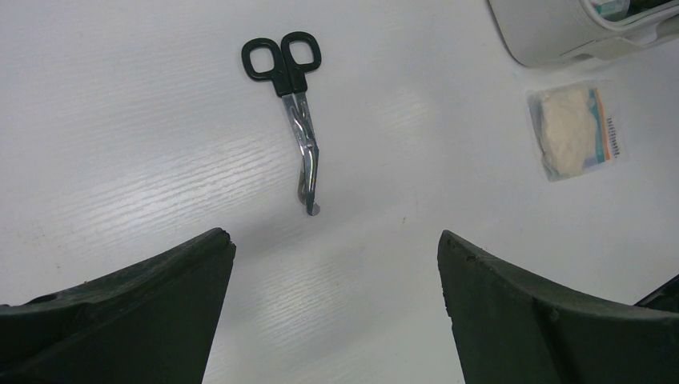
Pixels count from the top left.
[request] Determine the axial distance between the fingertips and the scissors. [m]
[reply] The forward distance from the fingertips along the gripper's axis to the scissors is 0.166 m.
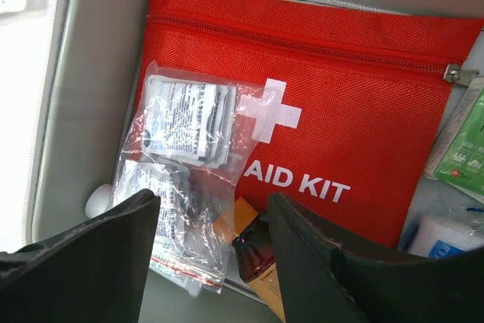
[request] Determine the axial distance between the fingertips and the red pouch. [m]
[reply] The forward distance from the fingertips along the gripper's axis to the red pouch is 0.057 m.
